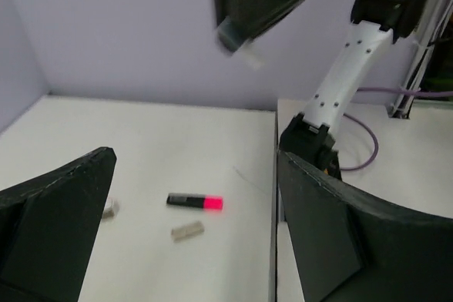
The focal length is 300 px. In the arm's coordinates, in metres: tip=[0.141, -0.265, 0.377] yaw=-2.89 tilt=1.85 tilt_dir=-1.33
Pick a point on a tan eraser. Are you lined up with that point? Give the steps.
Tan eraser: at (192, 229)
Going straight down, the gripper lands: below the picture
Error right in the picture ≈ -0.026 m
Error up in the picture ≈ 0.211 m
Picture right, in the arm's axes = (cos(yaw), sin(yaw)) = (cos(-2.89), sin(-2.89)) = (-0.969, -0.249)
Picture up, in the arm's axes = (-sin(yaw), cos(yaw)) = (0.249, -0.969)
Move = error right · picture right + error up · picture up = -0.026 · (-0.969, -0.249) + 0.211 · (0.249, -0.969) = (0.078, -0.198) m
New position = tip + move = (0.141, -0.265) + (0.078, -0.198) = (0.219, -0.463) m
Length of the move = √(0.078² + (-0.198)²) = 0.213 m
Lined up (within 0.02 m)? 0.213 ≥ 0.02, so no
